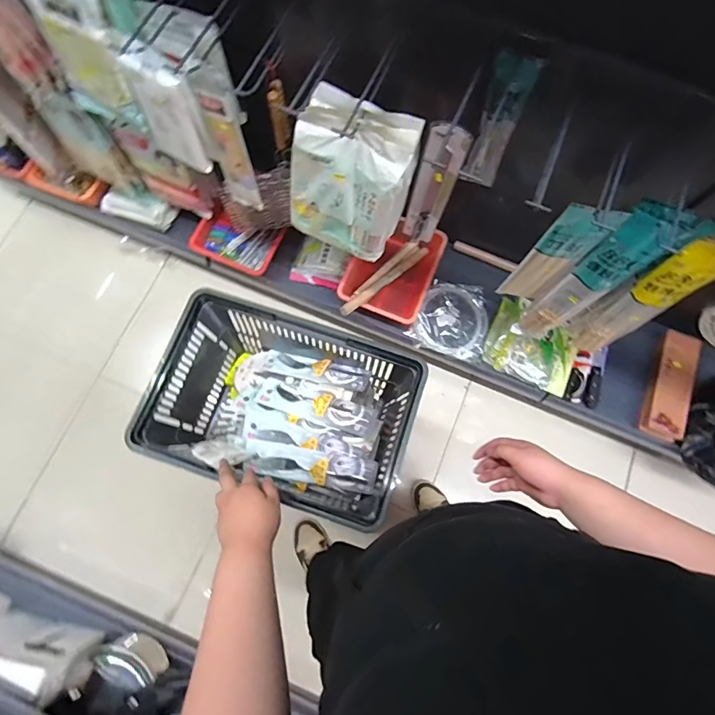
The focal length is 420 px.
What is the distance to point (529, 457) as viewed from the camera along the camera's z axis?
1.907ft

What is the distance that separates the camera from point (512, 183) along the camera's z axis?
1.409 meters

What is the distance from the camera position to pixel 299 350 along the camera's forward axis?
3.092ft

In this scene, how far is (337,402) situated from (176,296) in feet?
3.290

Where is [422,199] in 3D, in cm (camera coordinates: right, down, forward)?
(14.6, -35.7, 95.7)

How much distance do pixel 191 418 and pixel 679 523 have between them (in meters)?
0.967

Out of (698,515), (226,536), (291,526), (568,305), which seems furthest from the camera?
(698,515)

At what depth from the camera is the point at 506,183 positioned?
4.627ft

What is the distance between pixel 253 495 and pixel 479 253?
1.186m

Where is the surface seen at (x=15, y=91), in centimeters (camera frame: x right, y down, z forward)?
(-94.0, -73.2, 116.6)

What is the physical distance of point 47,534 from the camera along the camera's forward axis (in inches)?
57.89

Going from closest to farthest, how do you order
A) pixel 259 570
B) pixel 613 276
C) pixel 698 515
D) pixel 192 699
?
pixel 192 699, pixel 259 570, pixel 613 276, pixel 698 515

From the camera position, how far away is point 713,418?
132.4 centimetres

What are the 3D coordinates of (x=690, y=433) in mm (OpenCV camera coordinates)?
(1024, 233, 1304)

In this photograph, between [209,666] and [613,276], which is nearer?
[209,666]

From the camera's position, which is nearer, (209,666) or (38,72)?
(209,666)

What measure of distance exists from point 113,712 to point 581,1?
5.976 ft

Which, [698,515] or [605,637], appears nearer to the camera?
[605,637]

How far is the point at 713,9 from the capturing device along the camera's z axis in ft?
2.067

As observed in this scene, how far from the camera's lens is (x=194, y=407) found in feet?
3.481

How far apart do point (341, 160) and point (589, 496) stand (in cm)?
69.4

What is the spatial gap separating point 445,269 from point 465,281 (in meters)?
0.081

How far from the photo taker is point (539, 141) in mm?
1274
